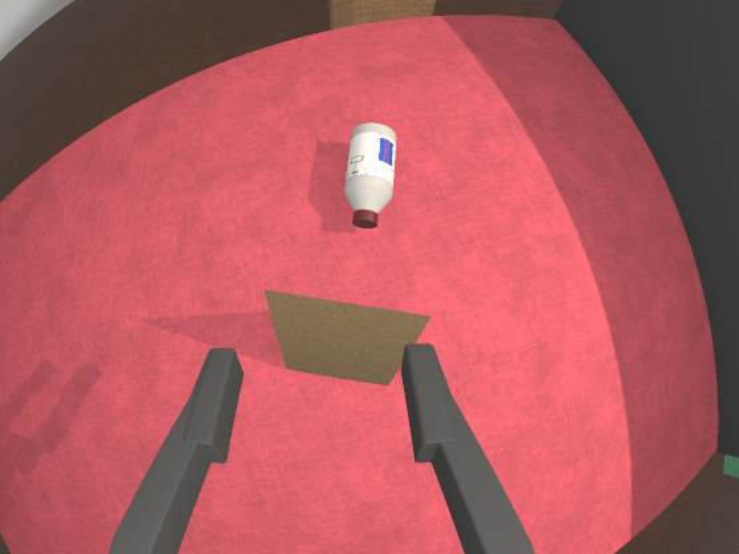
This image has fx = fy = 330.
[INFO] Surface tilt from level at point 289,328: 65 deg
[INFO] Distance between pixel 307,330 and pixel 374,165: 20.8 cm
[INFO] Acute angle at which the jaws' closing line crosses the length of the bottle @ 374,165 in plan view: 81 deg
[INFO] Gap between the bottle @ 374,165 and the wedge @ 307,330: 10.9 cm
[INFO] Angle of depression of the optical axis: 79 deg
